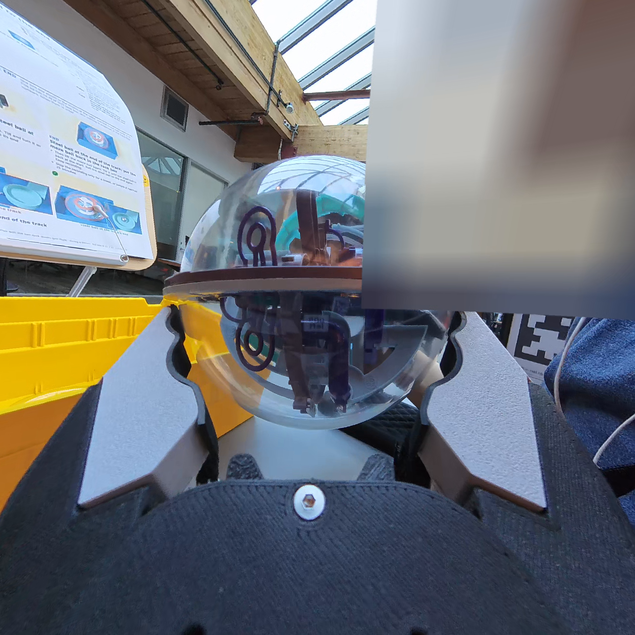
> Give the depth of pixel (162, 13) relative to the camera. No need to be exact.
303 centimetres
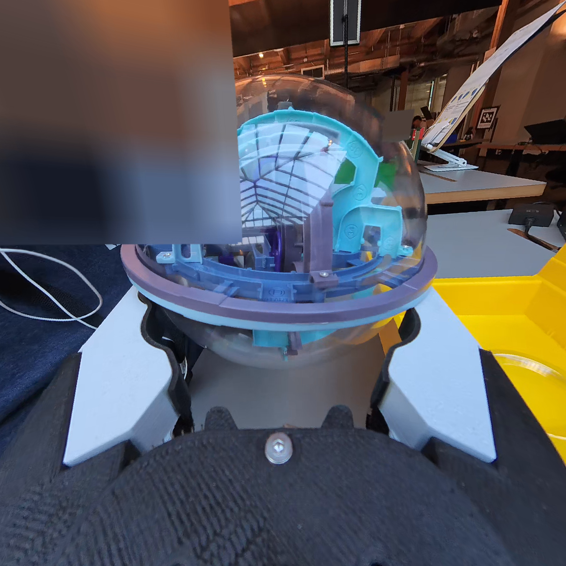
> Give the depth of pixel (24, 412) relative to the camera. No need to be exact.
17 centimetres
